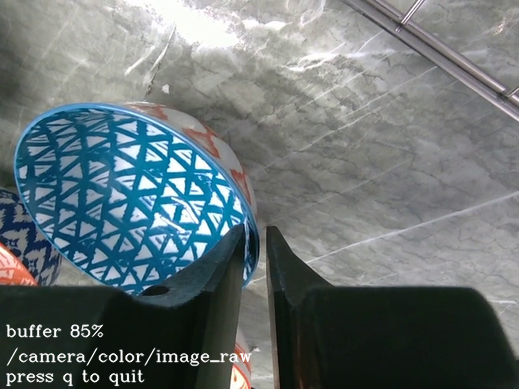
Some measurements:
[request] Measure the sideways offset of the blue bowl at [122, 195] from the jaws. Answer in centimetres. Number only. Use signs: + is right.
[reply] -7.7
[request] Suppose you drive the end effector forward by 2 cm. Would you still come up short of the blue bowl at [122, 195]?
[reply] Yes.
